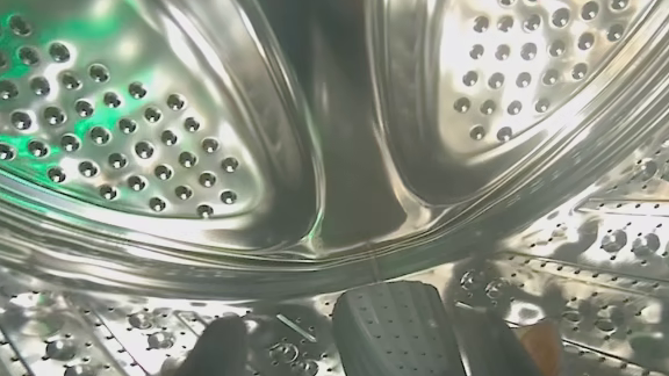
Operator: How much distance separates the camera from point (191, 101), in centimetres?
Robot: Looking through the camera, point (191, 101) is about 30.2 cm away.
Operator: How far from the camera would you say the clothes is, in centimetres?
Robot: This photo doesn't show any clothes.
Operator: How much more distant than point (63, 327) is point (160, 276), in centimetres?
Robot: Along the optical axis, point (160, 276) is offset behind point (63, 327) by 4.5 cm.
Operator: Guess how far the grey ribbed paddle is from the lens. [centimetres]
Robot: The grey ribbed paddle has a depth from the camera of 26.5 cm.
